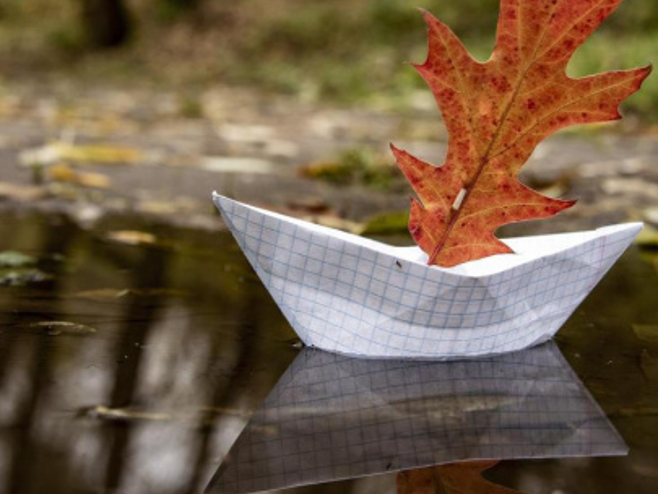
Input: Tell me how far it is between the fallen leaf on ground located at 80,155 and the paper boat located at 418,291. [cm]
Output: 66.2
Input: In this picture, how far from the camera is the paper boat located at 418,291 in cm?
Output: 53.9
Input: Could you estimate how far the fallen leaf on ground located at 80,155 is from the camera in cm?
Output: 115.8
Input: What's the spatial distance between the point at 517,298 and the point at 522,119 in cm?
Output: 6.6
Input: Depth reading at the point at 522,119 in cm?
Output: 53.8
Input: Depth to the point at 259,221, please. [cm]
Output: 53.3
Input: How far does the point at 645,405 lie from the point of view of this shot in cm?
Output: 51.7
Input: Determine whether the point at 517,298 is located at a distance greater than 100 cm from the camera. (yes/no)
Output: no
